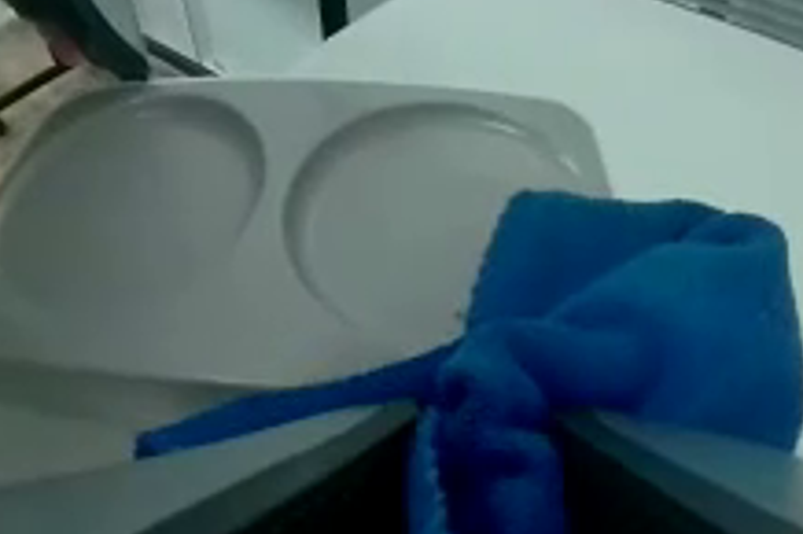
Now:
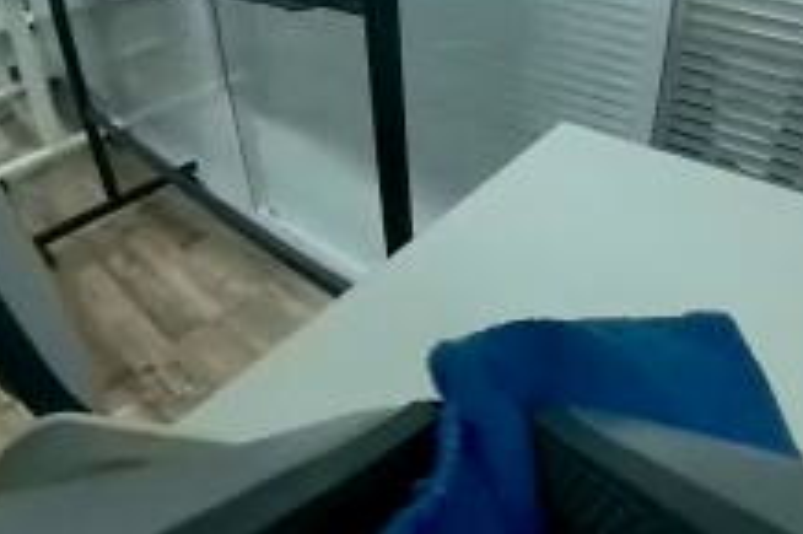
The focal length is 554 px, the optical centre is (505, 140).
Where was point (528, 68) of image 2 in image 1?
out of view
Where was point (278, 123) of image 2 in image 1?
out of view
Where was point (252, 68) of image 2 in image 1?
out of view
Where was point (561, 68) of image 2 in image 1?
out of view
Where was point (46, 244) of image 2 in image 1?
out of view
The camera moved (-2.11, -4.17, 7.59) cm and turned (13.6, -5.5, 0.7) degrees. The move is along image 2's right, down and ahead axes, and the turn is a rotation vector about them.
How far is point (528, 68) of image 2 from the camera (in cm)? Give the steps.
In image 1: out of view, so can't triangulate
Depth ≈ 84.1 cm
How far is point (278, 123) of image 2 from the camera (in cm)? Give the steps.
In image 1: out of view, so can't triangulate
Depth ≈ 128.3 cm
